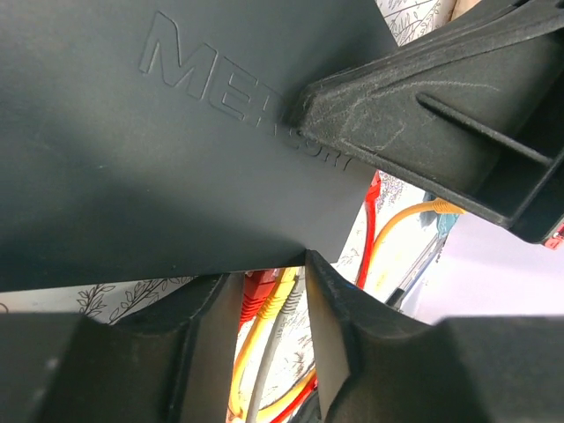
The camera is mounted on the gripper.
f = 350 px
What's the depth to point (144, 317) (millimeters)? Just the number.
75
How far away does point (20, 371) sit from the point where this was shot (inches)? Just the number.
1.2
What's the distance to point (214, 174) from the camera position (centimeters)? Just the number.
8.9
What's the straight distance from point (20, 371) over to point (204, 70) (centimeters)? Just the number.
6.2
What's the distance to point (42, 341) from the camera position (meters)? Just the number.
0.032
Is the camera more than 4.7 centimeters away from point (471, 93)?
yep
